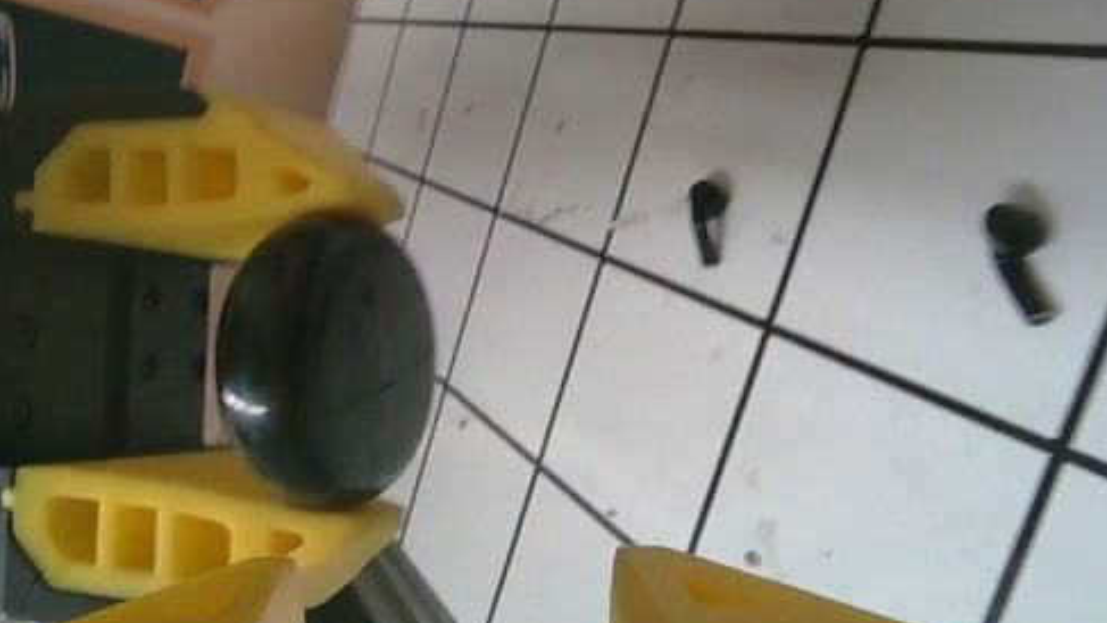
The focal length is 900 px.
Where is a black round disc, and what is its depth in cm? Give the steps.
Position in the image: (326, 335)
Edges: (325, 214), (325, 505)
Apparent size = 505 - 214 = 291 px
Real size ≈ 4.6 cm
Distance = focal length × real size / apparent size = 900 × 4.6 / 291 = 14.2 cm
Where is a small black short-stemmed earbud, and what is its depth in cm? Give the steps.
Position in the image: (1017, 233)
Edges: (1009, 204), (1042, 324)
Apparent size = √((1042 - 1009)² + (324 - 204)²) = 124 px
Real size ≈ 3.3 cm
Distance = focal length × real size / apparent size = 900 × 3.3 / 124 = 24.0 cm
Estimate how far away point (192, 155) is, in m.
0.156
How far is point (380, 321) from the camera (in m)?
0.145
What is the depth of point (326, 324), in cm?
13.5
